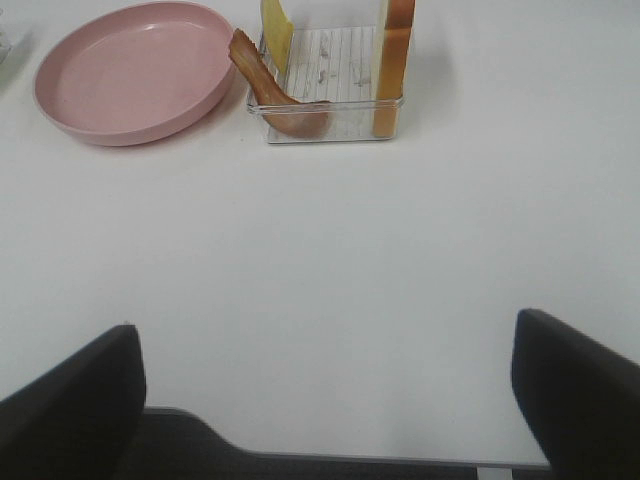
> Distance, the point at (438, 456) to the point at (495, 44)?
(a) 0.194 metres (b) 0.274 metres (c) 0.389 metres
(c) 0.389 metres
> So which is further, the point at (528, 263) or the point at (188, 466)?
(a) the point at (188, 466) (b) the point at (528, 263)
(b) the point at (528, 263)
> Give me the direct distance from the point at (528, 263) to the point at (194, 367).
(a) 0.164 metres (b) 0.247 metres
(b) 0.247 metres
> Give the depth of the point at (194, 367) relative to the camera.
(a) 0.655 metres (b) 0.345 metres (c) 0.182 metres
(b) 0.345 metres
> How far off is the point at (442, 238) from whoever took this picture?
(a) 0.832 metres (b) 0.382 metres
(b) 0.382 metres
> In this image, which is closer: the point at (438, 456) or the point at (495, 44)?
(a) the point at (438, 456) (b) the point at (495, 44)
(a) the point at (438, 456)
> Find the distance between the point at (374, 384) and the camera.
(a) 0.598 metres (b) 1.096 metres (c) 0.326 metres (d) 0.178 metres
(c) 0.326 metres
